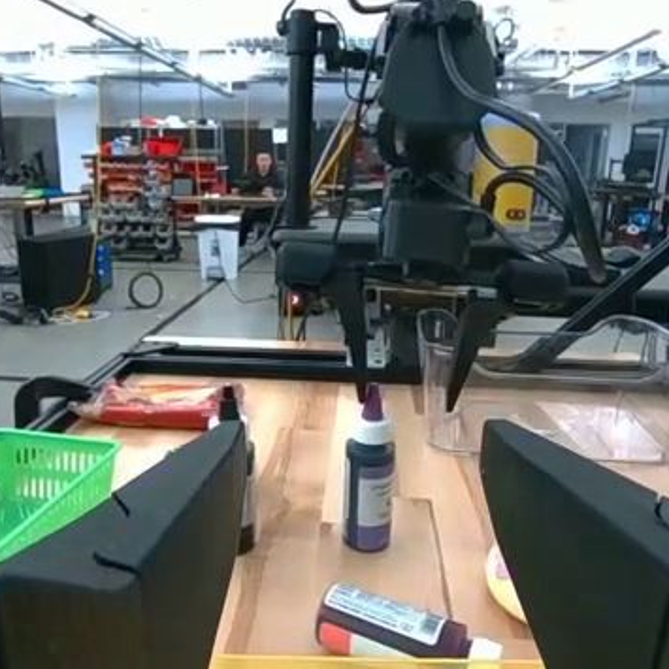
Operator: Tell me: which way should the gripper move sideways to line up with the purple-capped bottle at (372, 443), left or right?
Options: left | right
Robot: right
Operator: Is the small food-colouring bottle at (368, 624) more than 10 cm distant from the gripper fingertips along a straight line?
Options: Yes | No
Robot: Yes
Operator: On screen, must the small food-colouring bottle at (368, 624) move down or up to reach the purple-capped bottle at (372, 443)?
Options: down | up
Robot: up
